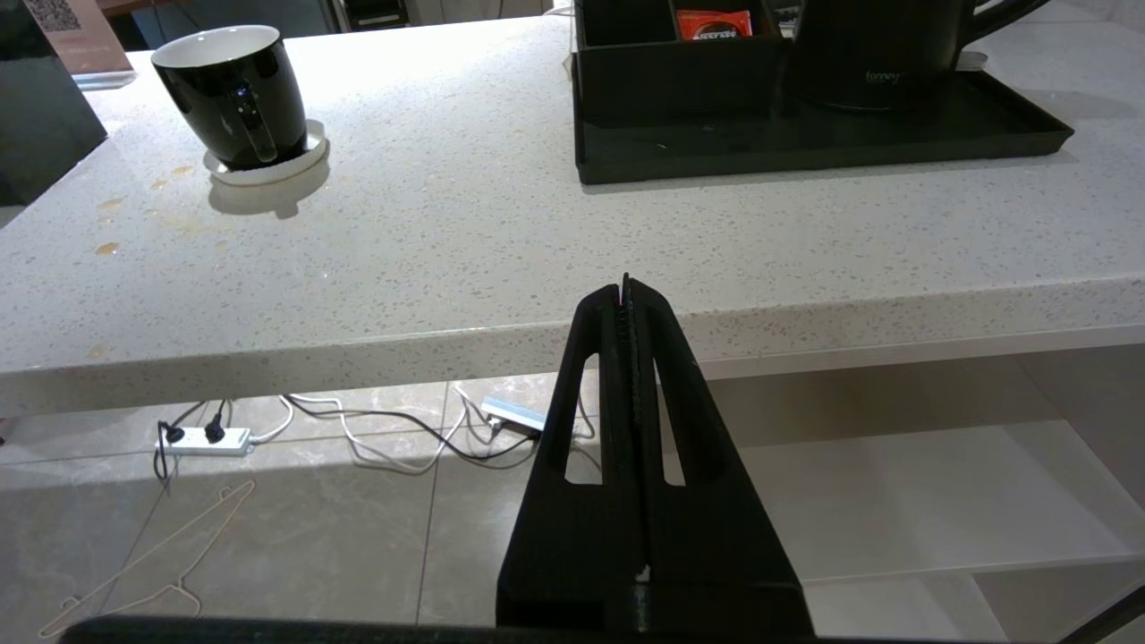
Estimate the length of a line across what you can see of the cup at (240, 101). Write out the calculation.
Real span ≈ 8.5 cm
Edges: (187, 123), (296, 80)
Span in the image = √((296 - 187)² + (123 - 80)²) = 117 px
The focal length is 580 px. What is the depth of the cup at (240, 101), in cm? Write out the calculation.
Depth = focal length · real span / span in the image = 580 · 8.5 / 117 = 42.1 cm
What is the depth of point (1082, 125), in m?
0.457
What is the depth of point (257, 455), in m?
1.295
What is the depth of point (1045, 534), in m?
0.610
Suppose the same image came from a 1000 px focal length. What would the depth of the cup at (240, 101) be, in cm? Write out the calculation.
Depth = focal length · real span / span in the image = 1000 · 8.5 / 117 = 72.6 cm
